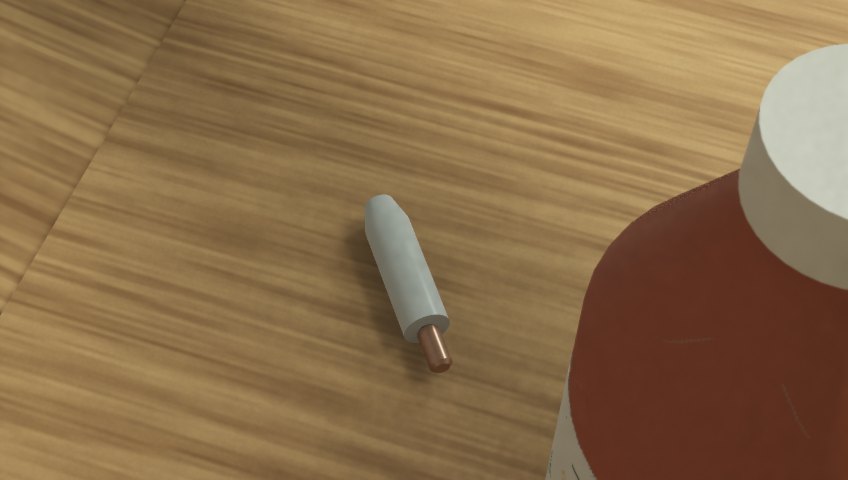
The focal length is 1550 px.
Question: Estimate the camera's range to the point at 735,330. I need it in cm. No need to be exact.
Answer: 21 cm

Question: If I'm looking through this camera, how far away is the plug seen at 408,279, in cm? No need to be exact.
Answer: 36 cm

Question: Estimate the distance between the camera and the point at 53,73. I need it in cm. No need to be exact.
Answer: 41 cm

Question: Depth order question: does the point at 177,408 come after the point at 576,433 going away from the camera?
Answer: yes

